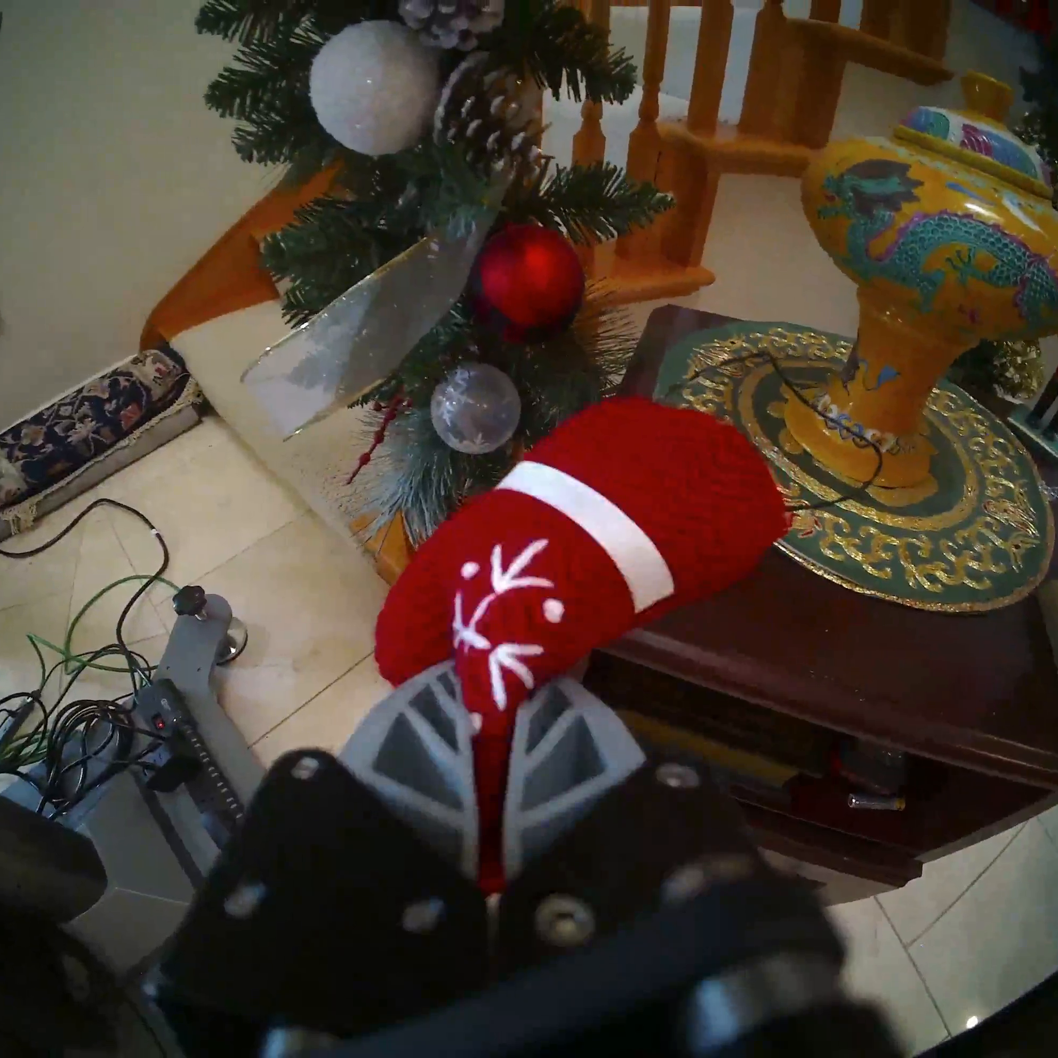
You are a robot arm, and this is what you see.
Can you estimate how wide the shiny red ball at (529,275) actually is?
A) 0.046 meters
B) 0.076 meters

B) 0.076 meters

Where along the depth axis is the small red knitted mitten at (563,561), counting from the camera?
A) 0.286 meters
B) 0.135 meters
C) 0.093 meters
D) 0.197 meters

C) 0.093 meters

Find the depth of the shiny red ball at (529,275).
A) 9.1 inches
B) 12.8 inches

B) 12.8 inches

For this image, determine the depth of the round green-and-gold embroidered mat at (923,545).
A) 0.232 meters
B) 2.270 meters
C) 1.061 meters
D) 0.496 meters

A) 0.232 meters

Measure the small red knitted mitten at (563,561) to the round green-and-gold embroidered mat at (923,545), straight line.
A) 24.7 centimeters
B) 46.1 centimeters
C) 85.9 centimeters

A) 24.7 centimeters

